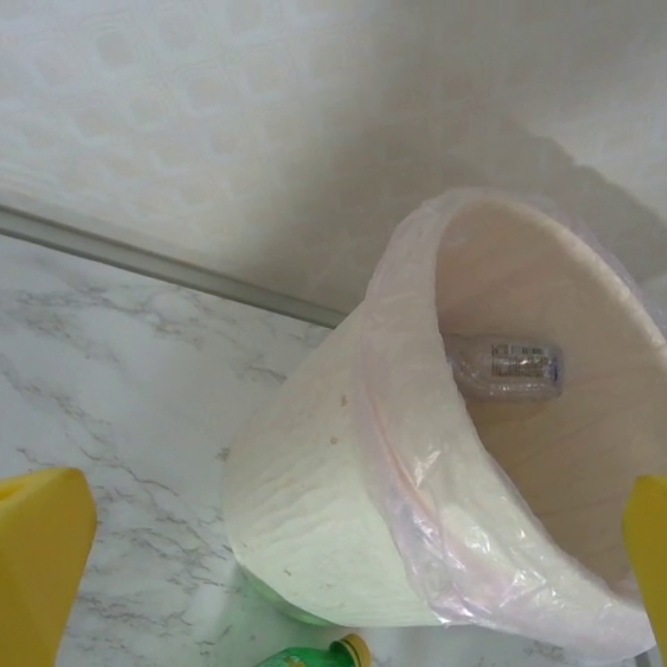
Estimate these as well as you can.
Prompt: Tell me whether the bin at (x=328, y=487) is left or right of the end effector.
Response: The lateral correction needed for the bin at (x=328, y=487) is to the left.

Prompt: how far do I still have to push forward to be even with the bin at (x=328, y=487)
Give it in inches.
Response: The fingertips would come level with the bin at (x=328, y=487) after a forward move of 6.5 inches.

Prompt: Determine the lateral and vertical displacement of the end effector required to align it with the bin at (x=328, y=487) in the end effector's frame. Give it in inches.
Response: Aligning the claw with the bin at (x=328, y=487) in the gripper's own frame takes 0.7 inches left and 6.5 inches down.

